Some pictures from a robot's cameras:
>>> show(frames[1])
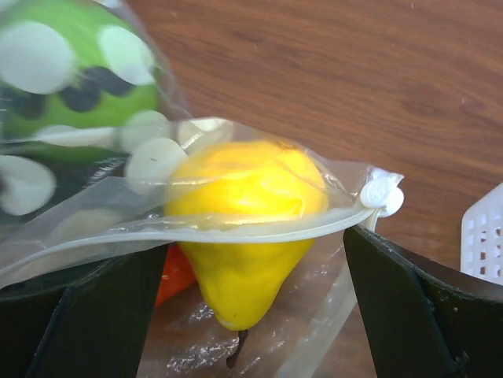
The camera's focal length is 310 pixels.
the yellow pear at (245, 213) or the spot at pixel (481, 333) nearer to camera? the spot at pixel (481, 333)
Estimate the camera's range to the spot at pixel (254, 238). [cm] 11.0 centimeters
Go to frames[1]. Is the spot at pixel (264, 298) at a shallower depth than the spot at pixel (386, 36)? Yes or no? yes
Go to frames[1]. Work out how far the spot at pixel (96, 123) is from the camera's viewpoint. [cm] 12.8 centimeters
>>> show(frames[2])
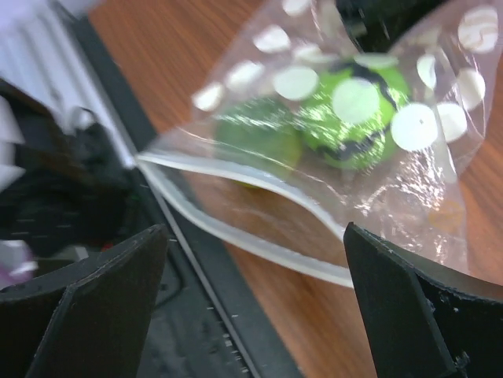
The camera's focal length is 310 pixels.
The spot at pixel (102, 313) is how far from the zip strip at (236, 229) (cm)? 18.8 centimeters
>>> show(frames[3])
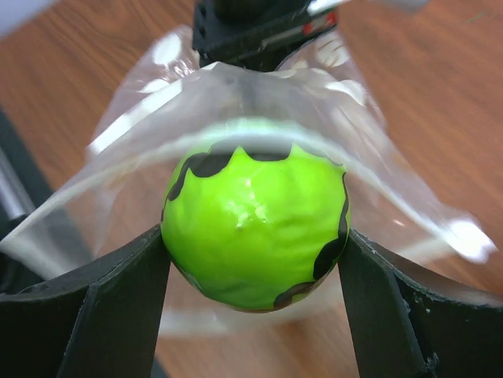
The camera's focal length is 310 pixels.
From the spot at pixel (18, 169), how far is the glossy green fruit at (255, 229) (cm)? 33.3 centimeters
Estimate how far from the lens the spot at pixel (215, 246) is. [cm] 10.6 centimeters
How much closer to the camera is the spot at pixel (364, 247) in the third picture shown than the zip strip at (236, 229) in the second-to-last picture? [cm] 16.4 centimeters
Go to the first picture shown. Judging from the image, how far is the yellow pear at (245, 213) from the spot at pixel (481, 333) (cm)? 7.7 centimeters
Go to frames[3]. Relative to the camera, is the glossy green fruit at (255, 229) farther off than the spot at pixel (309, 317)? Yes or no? no
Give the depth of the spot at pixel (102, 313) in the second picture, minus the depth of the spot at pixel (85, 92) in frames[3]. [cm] -24.4 centimeters
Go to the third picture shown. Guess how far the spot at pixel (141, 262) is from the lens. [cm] 10.6 centimeters
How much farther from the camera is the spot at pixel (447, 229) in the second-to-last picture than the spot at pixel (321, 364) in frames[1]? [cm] 5.3 centimeters
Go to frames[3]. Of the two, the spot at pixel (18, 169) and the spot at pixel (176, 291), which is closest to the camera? the spot at pixel (176, 291)
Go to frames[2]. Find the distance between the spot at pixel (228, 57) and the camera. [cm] 32.0 centimeters
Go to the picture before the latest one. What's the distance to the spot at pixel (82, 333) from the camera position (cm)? 8.0 centimeters
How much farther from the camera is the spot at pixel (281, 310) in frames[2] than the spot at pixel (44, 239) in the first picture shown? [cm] 13.2 centimeters
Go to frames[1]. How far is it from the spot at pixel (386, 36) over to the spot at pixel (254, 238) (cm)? 22.9 centimeters
